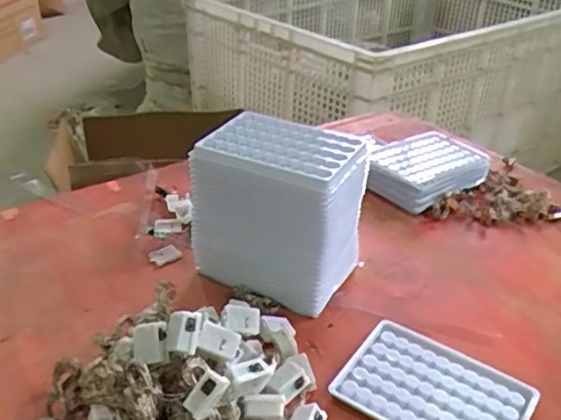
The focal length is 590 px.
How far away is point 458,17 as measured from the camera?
2.209 metres

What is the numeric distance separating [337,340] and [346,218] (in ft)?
0.338

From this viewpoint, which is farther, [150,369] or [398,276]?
[398,276]

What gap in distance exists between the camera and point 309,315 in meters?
0.509

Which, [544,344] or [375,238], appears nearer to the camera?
[544,344]

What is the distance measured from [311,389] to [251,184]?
0.167 meters

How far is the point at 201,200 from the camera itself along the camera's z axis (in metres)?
0.520

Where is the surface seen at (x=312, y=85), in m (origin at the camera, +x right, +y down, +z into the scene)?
(0.072, -0.279, 1.328)

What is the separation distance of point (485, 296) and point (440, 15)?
6.115ft

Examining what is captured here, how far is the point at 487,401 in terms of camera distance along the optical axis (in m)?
0.431

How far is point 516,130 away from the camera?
1.586m

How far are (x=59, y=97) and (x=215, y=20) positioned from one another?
1.002 metres

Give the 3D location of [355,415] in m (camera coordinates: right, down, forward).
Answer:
(0.055, 0.149, 0.431)

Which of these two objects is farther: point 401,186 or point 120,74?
point 120,74

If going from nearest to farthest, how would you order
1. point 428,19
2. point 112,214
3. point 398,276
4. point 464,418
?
point 464,418 → point 398,276 → point 112,214 → point 428,19

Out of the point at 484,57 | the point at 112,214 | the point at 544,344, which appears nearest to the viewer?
the point at 544,344

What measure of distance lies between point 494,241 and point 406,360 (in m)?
0.221

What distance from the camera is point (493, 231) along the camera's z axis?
2.090ft

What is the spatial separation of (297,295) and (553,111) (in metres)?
1.452

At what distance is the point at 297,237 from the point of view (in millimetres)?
487

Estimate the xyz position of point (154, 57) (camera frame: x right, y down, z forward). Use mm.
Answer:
(-403, -487, 1889)

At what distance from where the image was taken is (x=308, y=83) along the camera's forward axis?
1.319 metres

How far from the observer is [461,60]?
1263 mm
